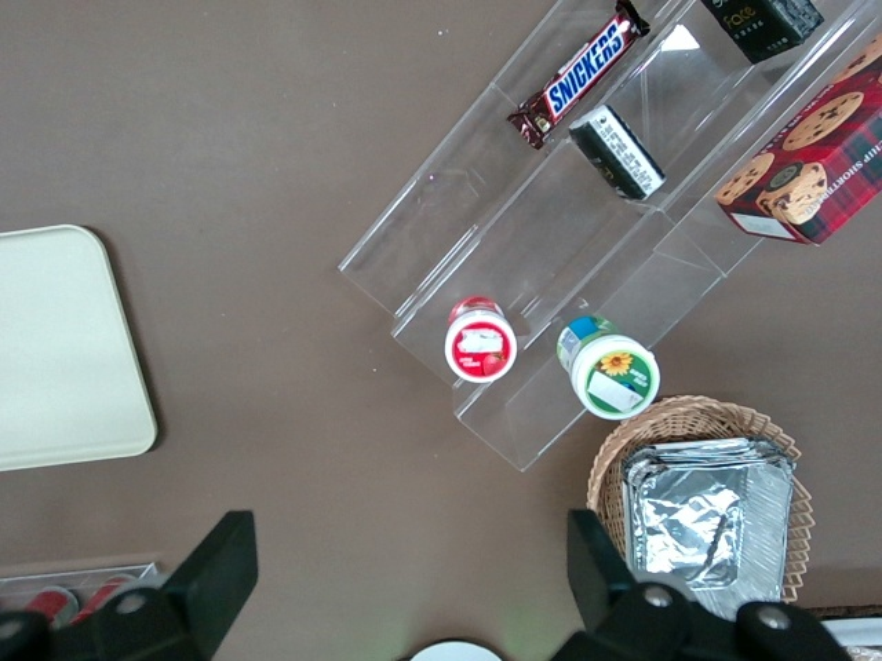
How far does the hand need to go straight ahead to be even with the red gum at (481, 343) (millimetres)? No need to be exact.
Roughly 252 mm.
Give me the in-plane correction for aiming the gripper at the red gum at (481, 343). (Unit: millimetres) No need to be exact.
34 mm to the right and 12 mm up, roughly.
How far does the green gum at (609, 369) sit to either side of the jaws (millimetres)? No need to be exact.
114 mm to the right to line up with the green gum at (609, 369).
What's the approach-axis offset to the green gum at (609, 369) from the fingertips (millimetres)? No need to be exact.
191 mm from the fingertips.
